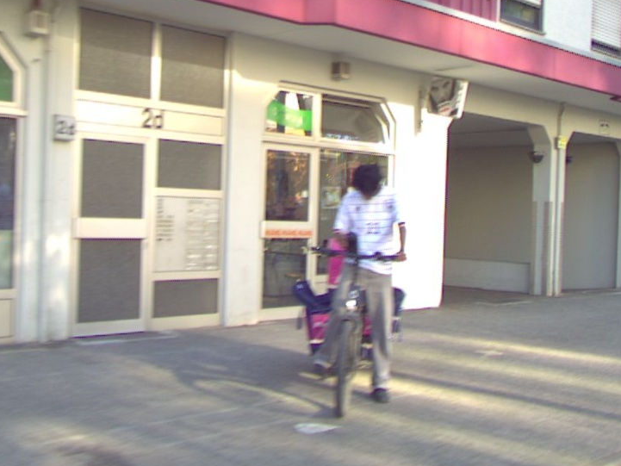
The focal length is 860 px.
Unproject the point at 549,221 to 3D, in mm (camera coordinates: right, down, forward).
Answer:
(4133, -202, 15840)

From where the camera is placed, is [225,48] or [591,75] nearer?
[225,48]

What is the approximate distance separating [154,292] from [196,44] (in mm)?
2823

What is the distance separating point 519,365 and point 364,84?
4.72m

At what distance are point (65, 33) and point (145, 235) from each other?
7.37ft

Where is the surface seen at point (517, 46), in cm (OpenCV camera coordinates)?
(278, -246, 1222)

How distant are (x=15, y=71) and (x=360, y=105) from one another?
711 centimetres

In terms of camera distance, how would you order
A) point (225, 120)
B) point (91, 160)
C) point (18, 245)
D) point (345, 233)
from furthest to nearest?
point (225, 120) → point (91, 160) → point (18, 245) → point (345, 233)

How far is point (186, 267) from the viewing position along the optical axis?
9.65m

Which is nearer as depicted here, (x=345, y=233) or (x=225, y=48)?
(x=345, y=233)

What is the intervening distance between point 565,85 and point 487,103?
5.06ft

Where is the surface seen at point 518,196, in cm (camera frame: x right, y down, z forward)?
(464, -80, 2041)

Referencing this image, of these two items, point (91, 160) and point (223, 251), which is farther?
point (223, 251)

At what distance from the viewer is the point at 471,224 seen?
69.6ft

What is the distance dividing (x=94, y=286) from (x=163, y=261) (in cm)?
96

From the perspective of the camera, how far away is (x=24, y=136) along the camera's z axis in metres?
8.05

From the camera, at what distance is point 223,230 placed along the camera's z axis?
1007cm

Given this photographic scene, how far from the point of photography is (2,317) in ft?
26.1

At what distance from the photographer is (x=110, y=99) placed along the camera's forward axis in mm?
8762

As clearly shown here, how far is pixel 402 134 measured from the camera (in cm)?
1245

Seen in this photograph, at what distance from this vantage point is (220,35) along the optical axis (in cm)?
1011

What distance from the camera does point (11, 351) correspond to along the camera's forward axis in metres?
7.37

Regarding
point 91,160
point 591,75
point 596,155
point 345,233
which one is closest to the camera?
point 345,233
